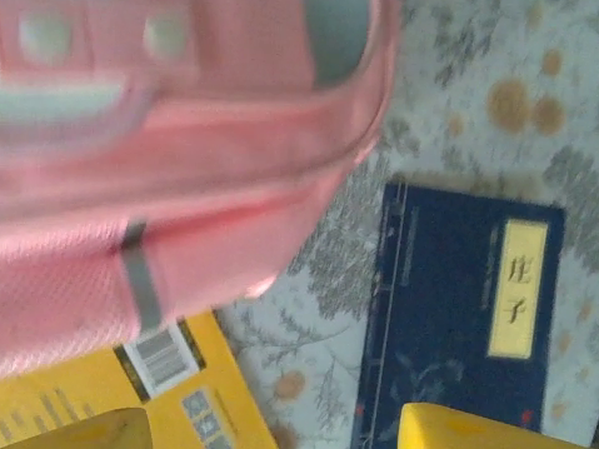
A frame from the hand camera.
the pale yellow title label distance to camera - 339 mm
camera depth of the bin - no bin visible
the surface at <75, 35>/the surface at <394, 274> closer to camera - the surface at <75, 35>
camera range to the surface at <545, 20> - 375 mm
distance camera to the barcode - 249 mm
